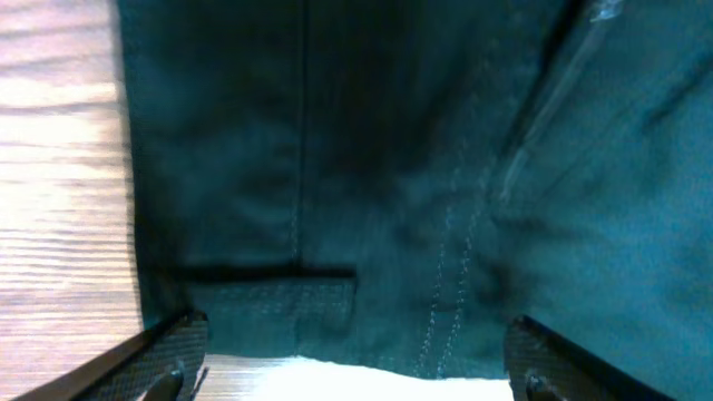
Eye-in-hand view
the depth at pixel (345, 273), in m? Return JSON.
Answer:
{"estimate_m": 0.122}
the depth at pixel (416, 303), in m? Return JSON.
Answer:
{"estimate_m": 0.129}
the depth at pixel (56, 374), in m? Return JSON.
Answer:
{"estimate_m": 0.155}
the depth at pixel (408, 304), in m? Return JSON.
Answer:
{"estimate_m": 0.129}
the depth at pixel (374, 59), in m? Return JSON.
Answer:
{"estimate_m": 0.086}
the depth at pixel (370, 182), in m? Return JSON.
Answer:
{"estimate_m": 0.106}
